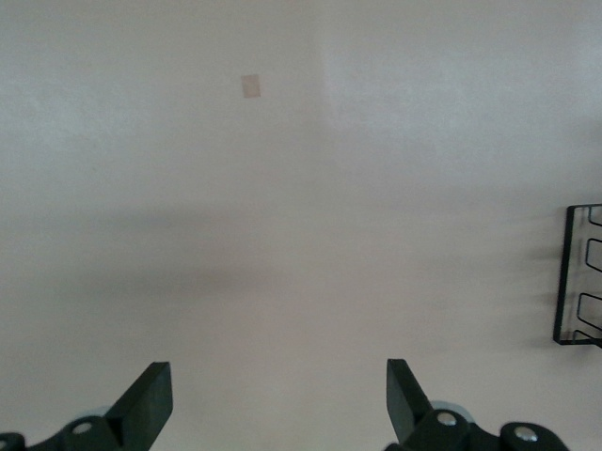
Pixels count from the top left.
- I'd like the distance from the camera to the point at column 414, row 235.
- Looks like 55.2 cm.
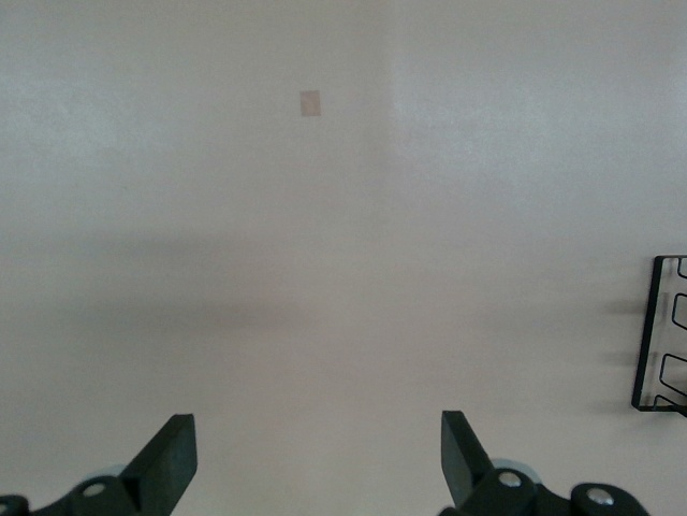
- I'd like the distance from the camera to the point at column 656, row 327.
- Looks like 58.1 cm.
